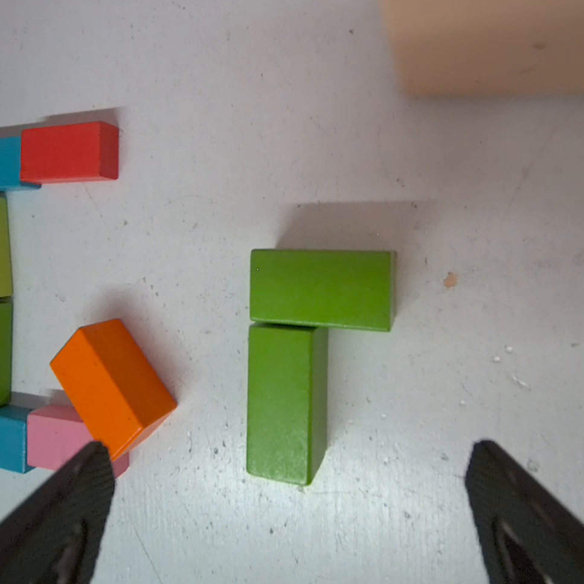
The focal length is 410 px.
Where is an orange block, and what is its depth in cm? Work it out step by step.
Location: (118, 395)
Edge pixels: (76, 332), (145, 437)
Span in pixels = √((145 - 76)² + (437 - 332)²) = 126 px
True span ≈ 6.2 cm
Distance from the camera = focal length · true span / span in pixels = 410 · 6.2 / 126 = 20.2 cm
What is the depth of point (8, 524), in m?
0.070
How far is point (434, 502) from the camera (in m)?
0.181
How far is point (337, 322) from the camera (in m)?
0.166
